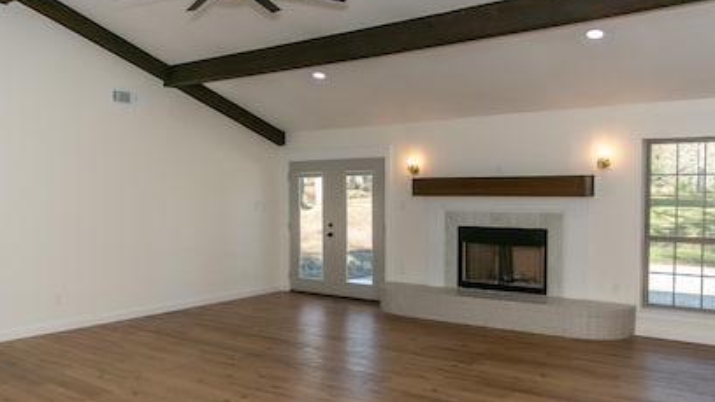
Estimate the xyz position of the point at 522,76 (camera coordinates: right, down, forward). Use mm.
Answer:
(1629, -1230, 6070)

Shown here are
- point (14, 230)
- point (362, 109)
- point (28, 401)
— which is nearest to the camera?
point (28, 401)

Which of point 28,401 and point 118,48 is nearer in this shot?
point 28,401

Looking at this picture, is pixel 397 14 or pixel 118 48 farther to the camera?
pixel 118 48

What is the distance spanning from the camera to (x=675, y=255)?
628 cm

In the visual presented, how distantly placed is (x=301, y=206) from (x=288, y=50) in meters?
3.26

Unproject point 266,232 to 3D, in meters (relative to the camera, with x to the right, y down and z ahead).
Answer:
(-1.34, 0.47, 8.95)

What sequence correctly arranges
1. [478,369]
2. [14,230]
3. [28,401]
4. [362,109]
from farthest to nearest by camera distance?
[362,109] > [14,230] > [478,369] > [28,401]

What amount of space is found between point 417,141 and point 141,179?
135 inches

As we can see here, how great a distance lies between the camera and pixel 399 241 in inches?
316

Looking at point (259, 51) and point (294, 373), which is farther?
point (259, 51)

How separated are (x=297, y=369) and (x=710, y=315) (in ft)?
13.3

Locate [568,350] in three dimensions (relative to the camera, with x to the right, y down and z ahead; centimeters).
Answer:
(197, 140, 573)

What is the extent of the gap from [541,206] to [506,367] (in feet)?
7.85

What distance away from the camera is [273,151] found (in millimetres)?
9086

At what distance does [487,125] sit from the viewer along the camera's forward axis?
7.27 meters

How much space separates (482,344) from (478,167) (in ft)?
7.57

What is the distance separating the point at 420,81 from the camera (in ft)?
21.7

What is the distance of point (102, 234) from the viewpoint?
686cm

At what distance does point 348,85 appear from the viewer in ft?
23.1

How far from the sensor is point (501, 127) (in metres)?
7.16

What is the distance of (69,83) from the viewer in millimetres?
6477

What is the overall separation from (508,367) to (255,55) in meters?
4.01
